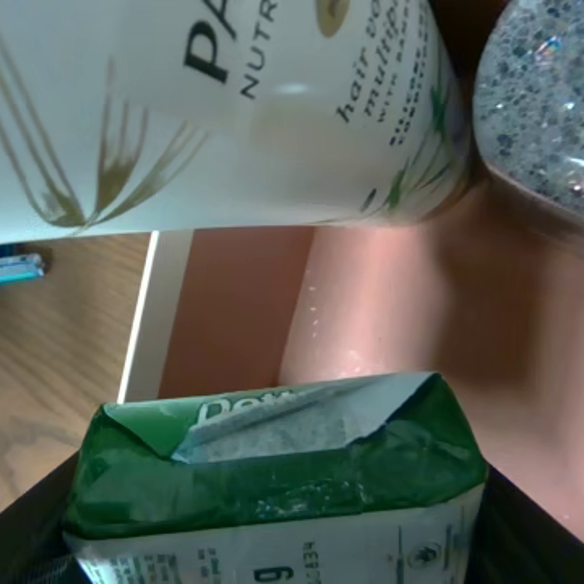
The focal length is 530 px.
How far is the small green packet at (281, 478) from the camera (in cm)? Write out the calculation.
Physical span ≈ 5.5 cm
Edges: (75, 478), (485, 478)
Apparent span = 485 - 75 = 410 px
Depth = focal length * physical span / apparent span = 530 * 5.5 / 410 = 7.1 cm
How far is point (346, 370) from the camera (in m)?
0.191
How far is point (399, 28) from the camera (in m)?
0.073
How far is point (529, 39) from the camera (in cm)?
7.3
